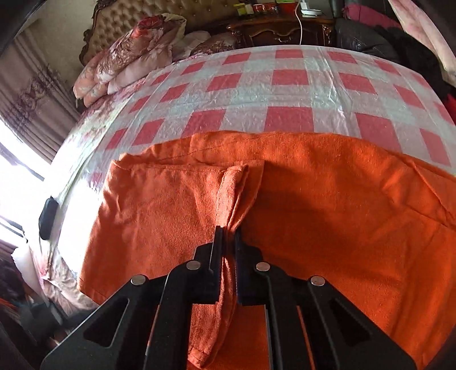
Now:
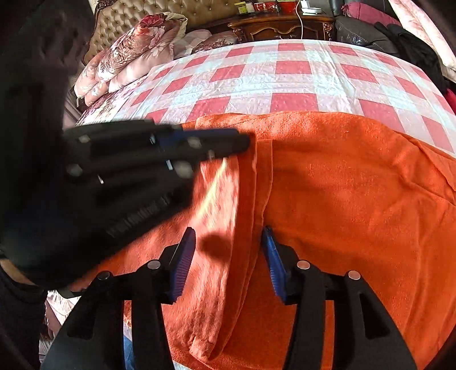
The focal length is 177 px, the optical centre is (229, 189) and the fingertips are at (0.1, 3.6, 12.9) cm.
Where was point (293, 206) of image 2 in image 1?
[282, 228]
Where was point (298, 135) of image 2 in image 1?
[289, 159]
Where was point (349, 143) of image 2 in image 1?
[341, 166]
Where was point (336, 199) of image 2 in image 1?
[325, 222]
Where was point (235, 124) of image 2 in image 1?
[228, 143]
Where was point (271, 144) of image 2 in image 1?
[263, 165]
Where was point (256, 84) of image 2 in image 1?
[252, 95]
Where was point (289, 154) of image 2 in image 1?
[281, 177]
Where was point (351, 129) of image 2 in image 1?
[343, 152]
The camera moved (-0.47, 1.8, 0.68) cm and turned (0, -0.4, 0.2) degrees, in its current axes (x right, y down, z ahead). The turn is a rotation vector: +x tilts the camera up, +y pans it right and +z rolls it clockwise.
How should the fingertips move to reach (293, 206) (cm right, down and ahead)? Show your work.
Same point in image 1: (282, 228)
Lens distortion: small
Without the rotation = (282, 228) rotated by (0, 0.4, -0.2) degrees = (283, 228)
Disparity in y = 228 - 206 = 22 px
Pixels from centre = 228 - 189 = 39 px
Depth = (focal length * move down - pixels from centre * move ahead) / disparity = (177 * 1.8 - 39 * 0.68) / 22 = (318.6 - 26.52) / 22 = 292.08 / 22 = 13.3 cm
Right of the camera ≈ 5.1 cm
Down from the camera ≈ 1.4 cm
Offset = (right, down, depth) - fingertips = (5.1, 1.4, 13.3) - (0.1, 3.6, 12.9) = (5.0, -2.2, 0.4) cm
Is that point where the fingertips would close? no
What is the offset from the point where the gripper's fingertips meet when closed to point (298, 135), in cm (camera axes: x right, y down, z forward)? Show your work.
Same point in image 1: (289, 159)
Lens distortion: too large to triangulate
Depth by eye ≈ 12.9 cm
Right of the camera ≈ 5.5 cm
Down from the camera ≈ -4.3 cm
Offset = (right, down, depth) - fingertips = (5.5, -4.3, 12.9) - (0.1, 3.6, 12.9) = (5.4, -7.9, 0.0) cm
Is that point where the fingertips would close? no
